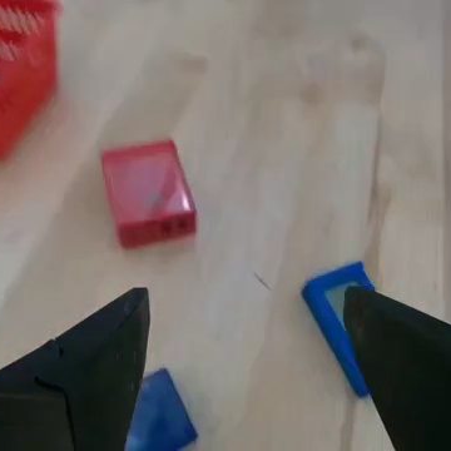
required jaw opening for the red block at pixel [149, 196] = 4.4 cm
depth of the red block at pixel [149, 196] = 22.6 cm
